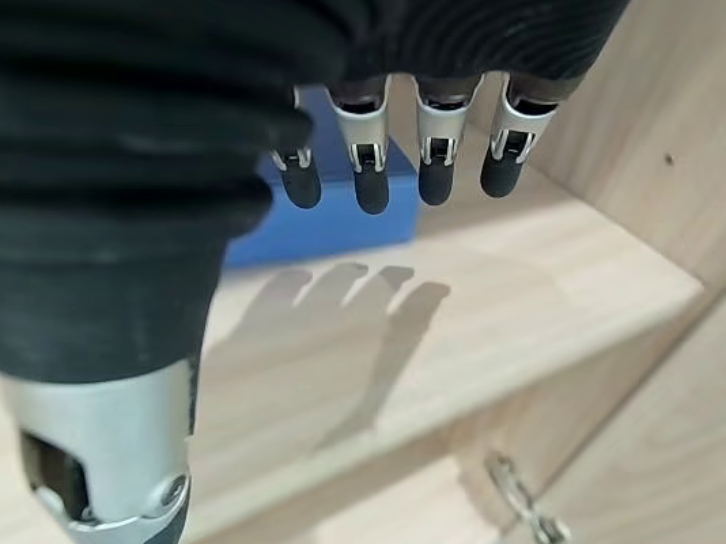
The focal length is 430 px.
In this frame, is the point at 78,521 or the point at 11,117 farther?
the point at 78,521

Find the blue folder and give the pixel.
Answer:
(352, 222)

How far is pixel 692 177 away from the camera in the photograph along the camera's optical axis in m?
0.228

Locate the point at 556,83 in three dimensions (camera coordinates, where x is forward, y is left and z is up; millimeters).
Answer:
(98, -42, 41)

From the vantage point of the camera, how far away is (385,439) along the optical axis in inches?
5.67

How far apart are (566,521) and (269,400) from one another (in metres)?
0.341

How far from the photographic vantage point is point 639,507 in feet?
0.977

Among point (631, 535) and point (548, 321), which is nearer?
point (548, 321)

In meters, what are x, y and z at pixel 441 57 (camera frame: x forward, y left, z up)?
(0.076, -0.013, 0.036)

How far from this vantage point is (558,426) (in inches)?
13.25

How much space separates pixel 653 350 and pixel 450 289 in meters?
0.146

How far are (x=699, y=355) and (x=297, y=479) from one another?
9.26 inches

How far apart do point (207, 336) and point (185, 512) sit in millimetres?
96

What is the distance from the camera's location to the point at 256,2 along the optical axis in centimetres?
4.7

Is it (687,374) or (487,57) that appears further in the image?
(687,374)

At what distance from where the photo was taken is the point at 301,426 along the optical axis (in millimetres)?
142

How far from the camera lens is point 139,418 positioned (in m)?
0.061

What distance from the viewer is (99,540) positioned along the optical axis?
0.068 m
